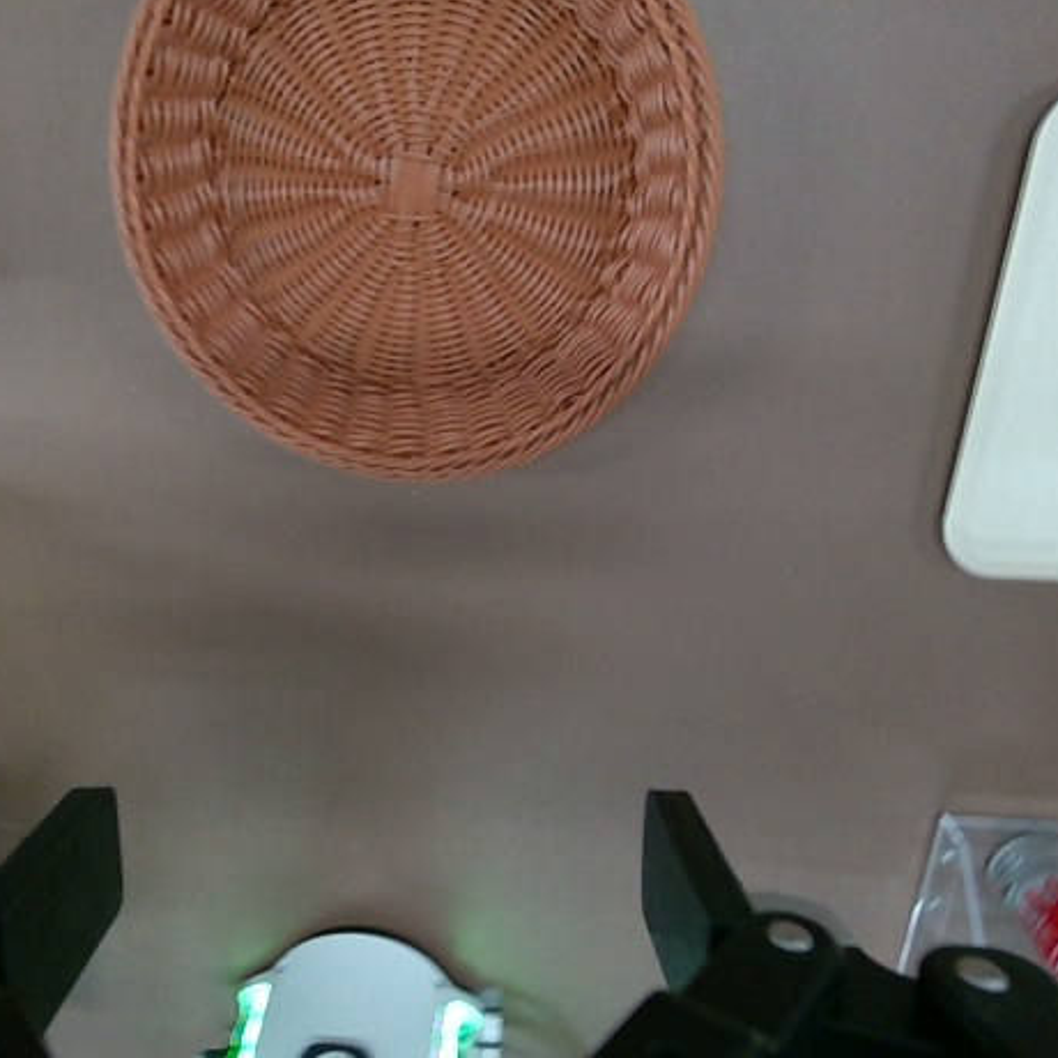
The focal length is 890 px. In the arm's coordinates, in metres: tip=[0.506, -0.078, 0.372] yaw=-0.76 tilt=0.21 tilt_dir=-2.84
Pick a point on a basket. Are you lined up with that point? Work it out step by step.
Basket: at (415, 187)
Going straight down, the gripper lands at: (493, 394)
Gap right in the picture ≈ -0.043 m
Gap up in the picture ≈ 0.107 m
Picture right, in the arm's axes = (cos(yaw), sin(yaw)) = (cos(-0.76), sin(-0.76)) = (0.725, -0.689)
Picture up, in the arm's axes = (-sin(yaw), cos(yaw)) = (0.689, 0.725)
Move = gap right · picture right + gap up · picture up = -0.043 · (0.725, -0.689) + 0.107 · (0.689, 0.725) = (0.043, 0.107) m
New position = tip + move = (0.506, -0.078) + (0.043, 0.107) = (0.549, 0.029) m
Distance to move = √(0.043² + 0.107²) = 0.115 m
Lined up (within 0.02 m)? 0.115 ≥ 0.02, so no
